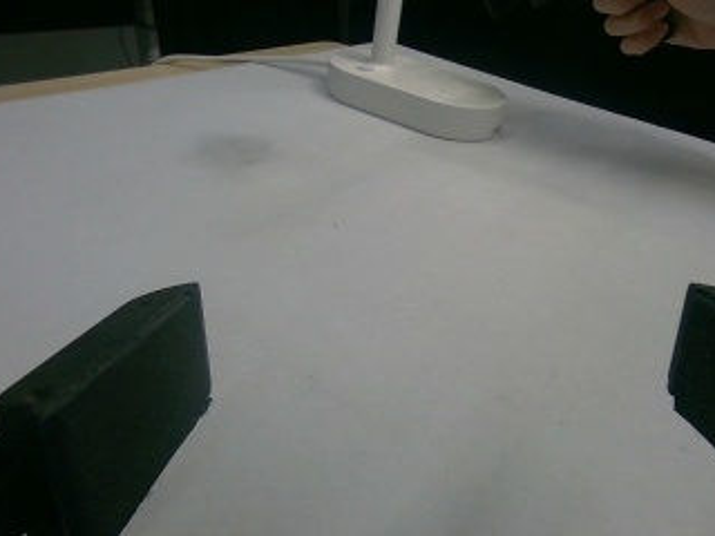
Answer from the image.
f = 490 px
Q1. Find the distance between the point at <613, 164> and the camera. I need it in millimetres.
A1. about 411 mm

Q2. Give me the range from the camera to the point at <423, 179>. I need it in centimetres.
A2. about 34.4 cm

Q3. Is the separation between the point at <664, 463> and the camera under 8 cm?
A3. no

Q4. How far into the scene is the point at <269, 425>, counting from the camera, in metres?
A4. about 0.175 m

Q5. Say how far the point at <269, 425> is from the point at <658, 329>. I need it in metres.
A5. about 0.200 m

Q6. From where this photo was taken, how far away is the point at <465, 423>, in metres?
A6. about 0.184 m

